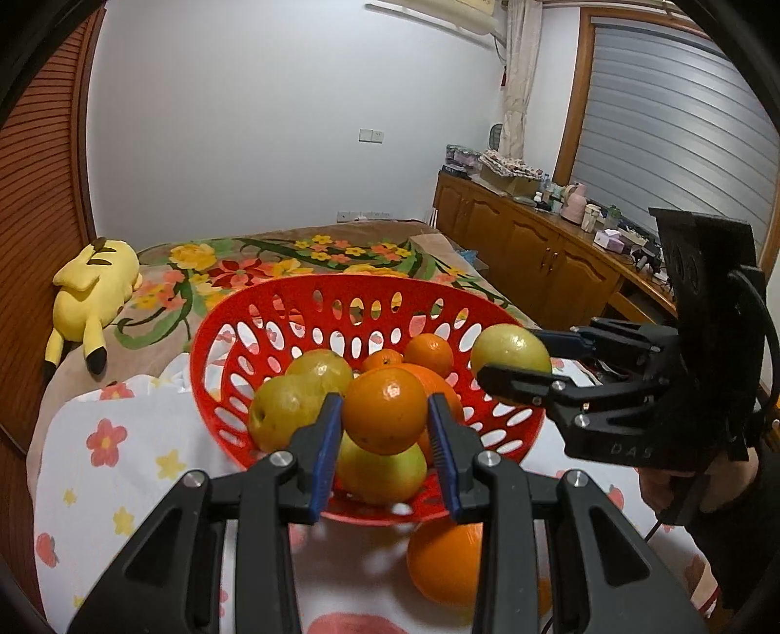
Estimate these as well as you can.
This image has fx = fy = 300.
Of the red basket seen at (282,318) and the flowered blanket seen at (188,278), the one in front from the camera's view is the red basket.
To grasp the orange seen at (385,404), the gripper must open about 33 mm.
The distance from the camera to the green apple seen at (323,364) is 234 mm.
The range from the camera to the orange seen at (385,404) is 109 mm.
